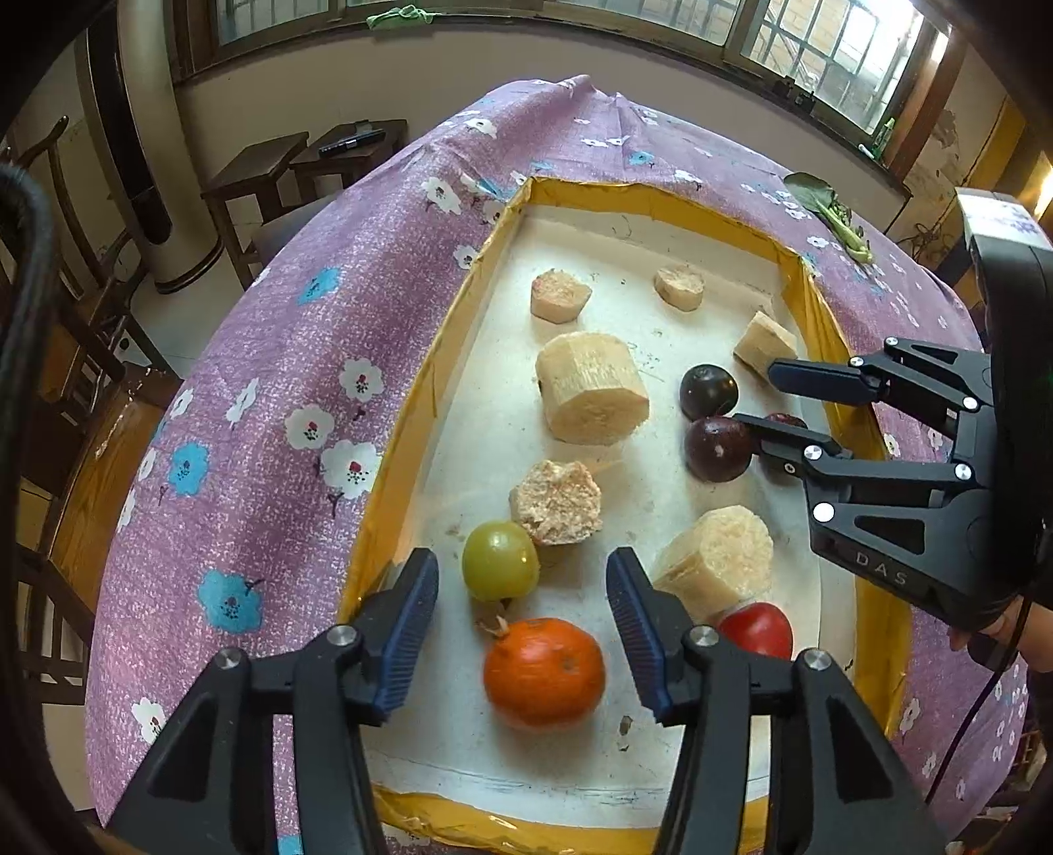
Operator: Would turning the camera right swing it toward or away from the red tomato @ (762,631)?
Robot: Toward
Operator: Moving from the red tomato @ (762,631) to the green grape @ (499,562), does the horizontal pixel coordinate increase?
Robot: No
